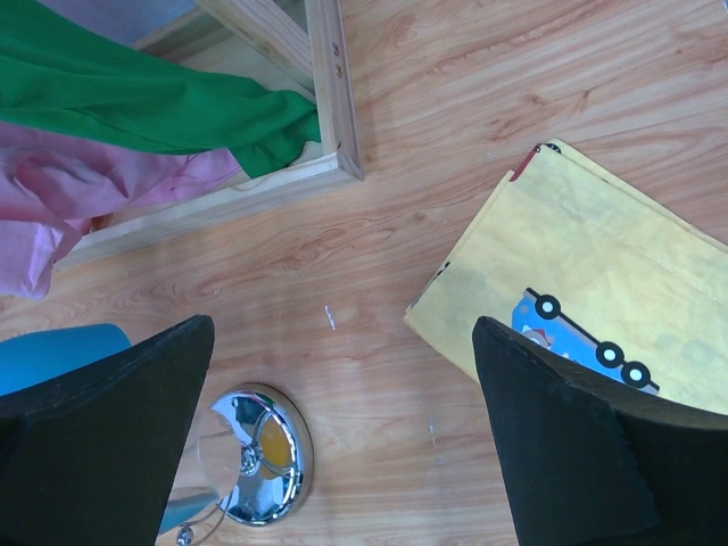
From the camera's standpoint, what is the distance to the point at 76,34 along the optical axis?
16.60 inches

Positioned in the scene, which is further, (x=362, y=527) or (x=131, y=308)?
(x=131, y=308)

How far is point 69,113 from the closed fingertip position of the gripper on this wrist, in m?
0.27

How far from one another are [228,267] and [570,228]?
1.199 feet

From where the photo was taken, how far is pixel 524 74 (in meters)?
0.39

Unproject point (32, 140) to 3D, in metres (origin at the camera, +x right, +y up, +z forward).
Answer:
(-0.313, 0.124, 0.418)

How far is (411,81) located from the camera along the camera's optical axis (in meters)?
0.43

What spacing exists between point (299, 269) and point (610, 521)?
419 mm

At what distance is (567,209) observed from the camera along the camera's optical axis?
359mm

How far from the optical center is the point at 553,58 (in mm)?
376

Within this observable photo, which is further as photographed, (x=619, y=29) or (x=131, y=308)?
(x=131, y=308)

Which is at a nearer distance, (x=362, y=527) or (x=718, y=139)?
(x=718, y=139)

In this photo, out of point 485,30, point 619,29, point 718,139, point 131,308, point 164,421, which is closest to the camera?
point 164,421

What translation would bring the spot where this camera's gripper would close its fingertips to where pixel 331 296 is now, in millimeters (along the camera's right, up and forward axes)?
(-23, -7, 307)

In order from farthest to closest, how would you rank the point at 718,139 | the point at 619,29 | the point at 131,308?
the point at 131,308, the point at 619,29, the point at 718,139

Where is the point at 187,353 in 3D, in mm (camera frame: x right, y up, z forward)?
(-51, -24, 129)

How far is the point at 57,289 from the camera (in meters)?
0.66

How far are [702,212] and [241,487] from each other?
0.48 m

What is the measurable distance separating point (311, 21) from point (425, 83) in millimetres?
126

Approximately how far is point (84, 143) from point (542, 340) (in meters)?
0.50

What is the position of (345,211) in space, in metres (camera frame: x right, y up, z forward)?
(-0.016, 0.061, 0.456)

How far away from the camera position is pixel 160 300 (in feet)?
1.85

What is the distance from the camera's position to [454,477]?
1.281 feet

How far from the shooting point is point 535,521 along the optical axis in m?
0.10

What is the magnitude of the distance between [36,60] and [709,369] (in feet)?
1.60

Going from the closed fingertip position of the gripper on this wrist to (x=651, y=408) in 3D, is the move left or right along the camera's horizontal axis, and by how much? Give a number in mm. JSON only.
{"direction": "right", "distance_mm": 55}

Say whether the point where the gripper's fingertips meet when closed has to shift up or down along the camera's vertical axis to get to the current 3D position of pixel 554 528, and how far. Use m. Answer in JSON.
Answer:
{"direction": "down", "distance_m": 0.034}
